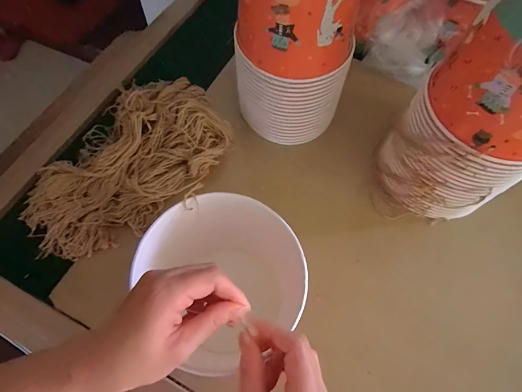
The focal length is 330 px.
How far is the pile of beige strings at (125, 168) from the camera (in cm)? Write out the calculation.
Edge pixels: (39, 255), (207, 97)
Actual size ≈ 33.2 cm
Apparent size = √((207 − 39)² + (255 − 97)²) = 231 px
Depth = focal length × actual size / apparent size = 330 × 33.2 / 231 = 47.4 cm
